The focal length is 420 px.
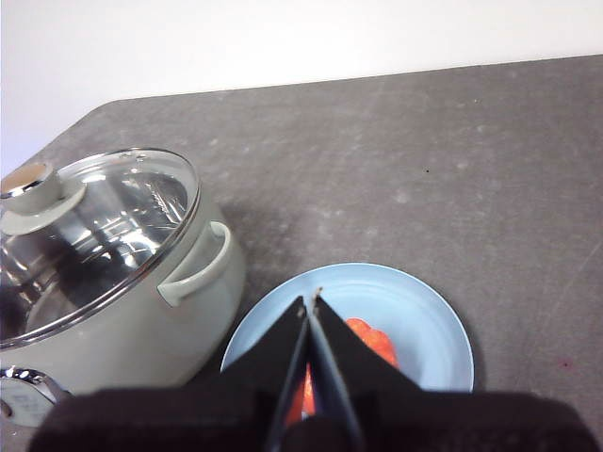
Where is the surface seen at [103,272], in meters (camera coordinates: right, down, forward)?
(-0.226, 0.053, 0.467)

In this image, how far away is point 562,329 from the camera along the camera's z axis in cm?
33.7

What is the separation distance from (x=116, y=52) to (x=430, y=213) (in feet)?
2.57

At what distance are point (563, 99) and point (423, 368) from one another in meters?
0.44

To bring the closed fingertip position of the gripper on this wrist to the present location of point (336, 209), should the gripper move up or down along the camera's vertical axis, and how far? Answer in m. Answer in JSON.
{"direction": "up", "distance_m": 0.044}

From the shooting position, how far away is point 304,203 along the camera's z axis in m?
0.54

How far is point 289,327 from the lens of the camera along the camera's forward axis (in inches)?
4.14

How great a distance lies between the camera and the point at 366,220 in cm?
48.5

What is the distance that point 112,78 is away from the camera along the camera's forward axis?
96.0cm

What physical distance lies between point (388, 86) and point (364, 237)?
1.187ft

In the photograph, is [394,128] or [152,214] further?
[394,128]

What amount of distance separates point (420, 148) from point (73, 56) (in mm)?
819

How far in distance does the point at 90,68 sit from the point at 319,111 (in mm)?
586

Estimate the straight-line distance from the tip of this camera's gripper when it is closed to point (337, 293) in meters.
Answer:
0.28

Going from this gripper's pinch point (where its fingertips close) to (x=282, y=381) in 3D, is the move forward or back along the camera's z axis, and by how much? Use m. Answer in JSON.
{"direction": "back", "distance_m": 0.052}

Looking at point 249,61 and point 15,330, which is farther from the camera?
point 249,61

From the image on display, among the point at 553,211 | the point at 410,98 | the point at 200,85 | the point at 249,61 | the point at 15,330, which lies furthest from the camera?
the point at 200,85

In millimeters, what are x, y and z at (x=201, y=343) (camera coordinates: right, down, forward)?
(-89, 98, 352)

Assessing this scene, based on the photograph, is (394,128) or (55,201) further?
(394,128)

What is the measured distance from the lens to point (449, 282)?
0.40 metres

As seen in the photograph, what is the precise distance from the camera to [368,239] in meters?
0.46

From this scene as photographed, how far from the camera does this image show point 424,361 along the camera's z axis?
1.122 ft

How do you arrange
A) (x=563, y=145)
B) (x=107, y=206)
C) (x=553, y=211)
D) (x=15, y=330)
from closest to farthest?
1. (x=15, y=330)
2. (x=553, y=211)
3. (x=107, y=206)
4. (x=563, y=145)

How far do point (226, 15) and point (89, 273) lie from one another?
545mm

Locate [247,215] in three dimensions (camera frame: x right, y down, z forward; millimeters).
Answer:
(-80, -12, 547)

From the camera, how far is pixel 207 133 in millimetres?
753

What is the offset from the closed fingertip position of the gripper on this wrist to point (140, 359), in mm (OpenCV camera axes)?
(-124, 74, 182)
